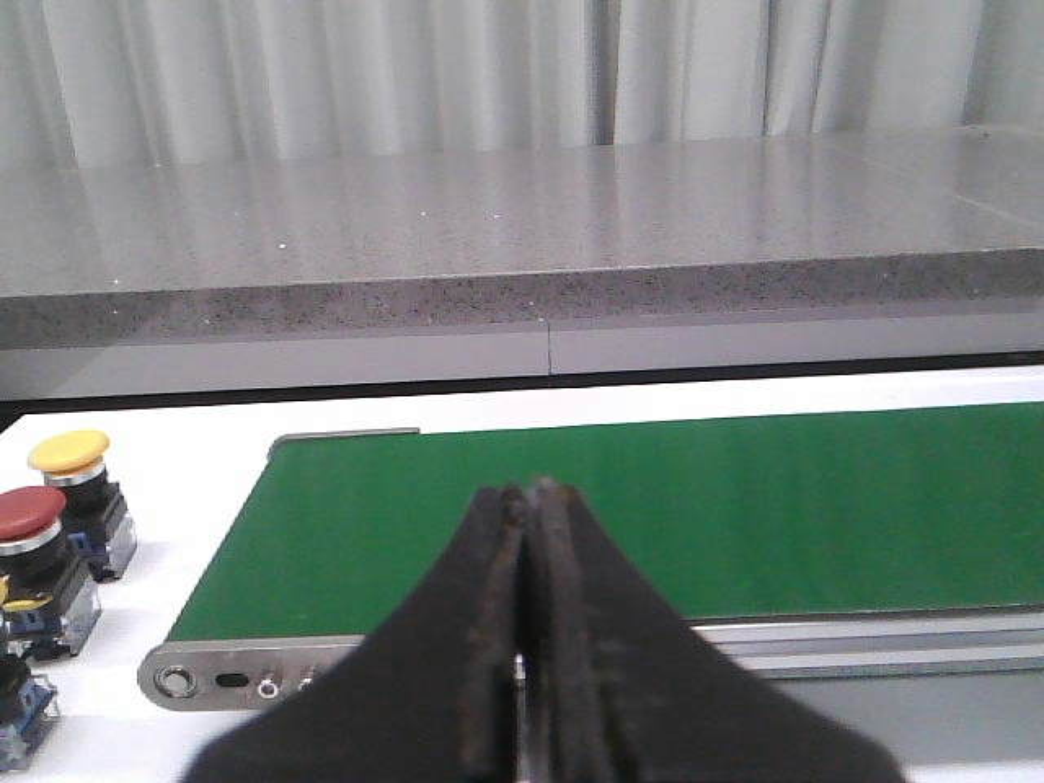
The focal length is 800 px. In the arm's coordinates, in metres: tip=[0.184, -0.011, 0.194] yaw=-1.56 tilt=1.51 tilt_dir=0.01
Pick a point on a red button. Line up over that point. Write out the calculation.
Red button: pixel (28, 516)
Where the gripper would land: below the image
Offset right in the image ~ -0.215 m
Offset up in the image ~ 0.208 m
Image right, in the arm's axes = (cos(yaw), sin(yaw)) = (cos(-1.56), sin(-1.56)) = (0.011, -1.000)
Image up, in the arm's axes = (-sin(yaw), cos(yaw)) = (1.000, 0.011)
Move = offset right * image right + offset up * image up = -0.215 * (0.011, -1.000) + 0.208 * (1.000, 0.011) = (0.206, 0.217) m
Target = tip + move = (0.184, -0.011) + (0.206, 0.217) = (0.390, 0.206) m
Distance to move = sqrt(0.206**2 + 0.217**2) = 0.299 m
Lined up already (within 0.02 m)? 0.299 >= 0.02, so no
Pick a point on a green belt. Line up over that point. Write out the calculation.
Green belt: pixel (653, 504)
Where the gripper would land: below the image
Offset right in the image ~ 0.059 m
Offset up in the image ~ 0.202 m
Image right, in the arm's axes = (cos(yaw), sin(yaw)) = (cos(-1.56), sin(-1.56)) = (0.011, -1.000)
Image up, in the arm's axes = (-sin(yaw), cos(yaw)) = (1.000, 0.011)
Move = offset right * image right + offset up * image up = 0.059 * (0.011, -1.000) + 0.202 * (1.000, 0.011) = (0.203, -0.057) m
Target = tip + move = (0.184, -0.011) + (0.203, -0.057) = (0.387, -0.068) m
Distance to move = sqrt(0.203**2 + (-0.057)**2) = 0.211 m
Lined up already (within 0.02 m)? 0.211 >= 0.02, so no
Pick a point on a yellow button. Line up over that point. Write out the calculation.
Yellow button: pixel (70, 454)
Where the gripper would land: below the image
Offset right in the image ~ -0.225 m
Offset up in the image ~ 0.265 m
Image right, in the arm's axes = (cos(yaw), sin(yaw)) = (cos(-1.56), sin(-1.56)) = (0.011, -1.000)
Image up, in the arm's axes = (-sin(yaw), cos(yaw)) = (1.000, 0.011)
Move = offset right * image right + offset up * image up = -0.225 * (0.011, -1.000) + 0.265 * (1.000, 0.011) = (0.263, 0.228) m
Target = tip + move = (0.184, -0.011) + (0.263, 0.228) = (0.447, 0.217) m
Distance to move = sqrt(0.263**2 + 0.228**2) = 0.348 m
Lined up already (within 0.02 m)? 0.348 >= 0.02, so no
